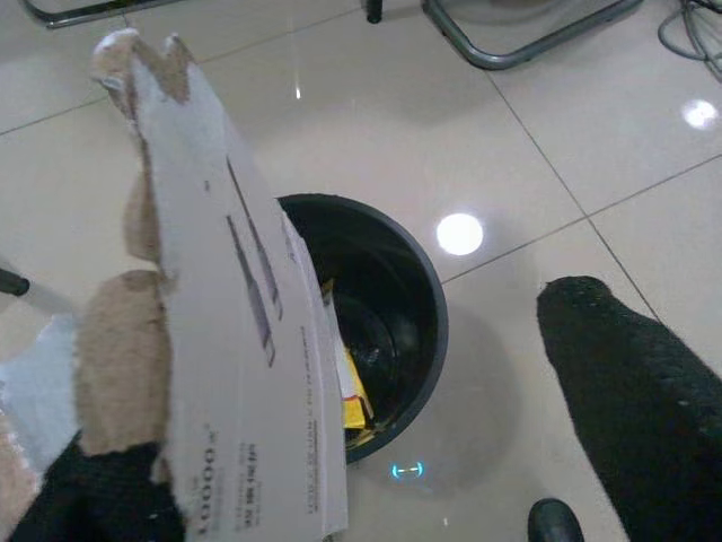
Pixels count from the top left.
Question: I'd like to know which is nearer the camera: point column 293, row 38 or point column 539, row 466.
Answer: point column 539, row 466

Question: I'd like to know which is nearer the camera: point column 252, row 220 or the bin seen at column 390, row 328.
Answer: point column 252, row 220

Question: I'd like to know which is nearer the camera: point column 534, row 276 or point column 584, row 63.
Answer: point column 534, row 276

Question: I'd like to know which is nearer the camera: point column 668, row 176 or point column 503, row 400.
Answer: point column 503, row 400

Question: How far is the bin seen at column 390, row 328 to point column 584, row 63 (centimeters)? Roughly is fine. Spell it out.
Answer: sixty-two centimetres

Question: For the log: distance between point column 252, row 220 and point column 293, row 38 (centimeters)? Roughly is fine. Spell it out.
Answer: seventy-eight centimetres

